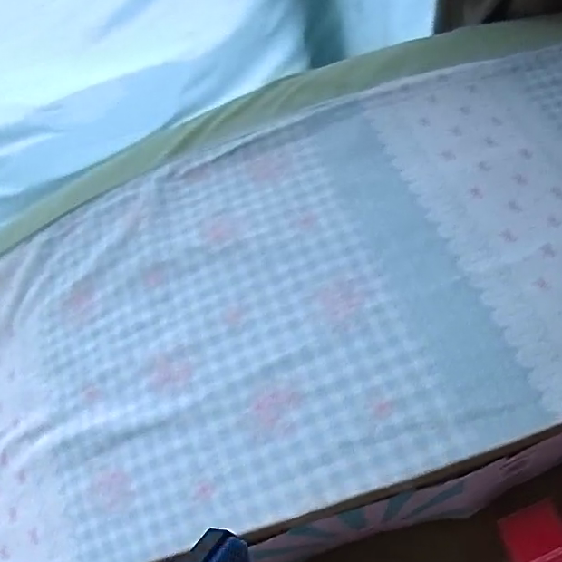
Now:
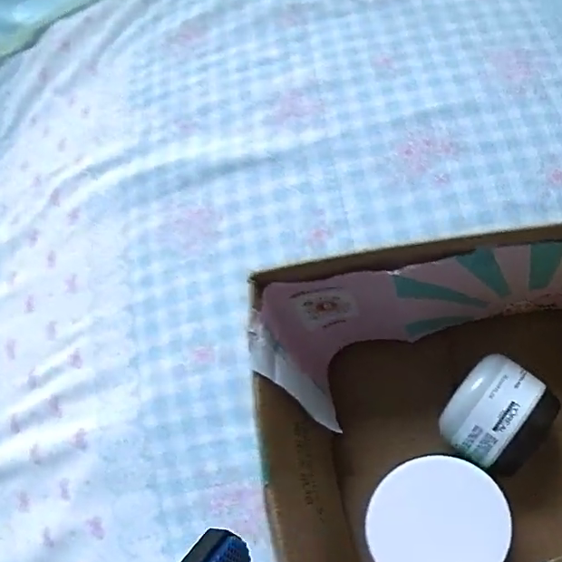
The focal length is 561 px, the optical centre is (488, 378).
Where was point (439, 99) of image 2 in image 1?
[279, 350]
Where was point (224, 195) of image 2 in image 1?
[130, 459]
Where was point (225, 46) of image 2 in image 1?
[108, 310]
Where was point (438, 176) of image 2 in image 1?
[285, 426]
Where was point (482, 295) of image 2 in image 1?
[320, 540]
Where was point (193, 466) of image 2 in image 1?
out of view
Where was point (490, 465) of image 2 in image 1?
out of view
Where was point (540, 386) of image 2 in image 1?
out of view
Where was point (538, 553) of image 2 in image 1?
out of view
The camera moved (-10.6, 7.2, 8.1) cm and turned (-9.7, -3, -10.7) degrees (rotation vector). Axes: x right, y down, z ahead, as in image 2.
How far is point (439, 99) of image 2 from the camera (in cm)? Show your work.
In image 1: (279, 350)
Lens distortion: too large to triangulate
Depth ≈ 37.4 cm
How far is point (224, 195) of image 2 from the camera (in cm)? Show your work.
In image 1: (130, 459)
Lens distortion: too large to triangulate
Depth ≈ 35.0 cm
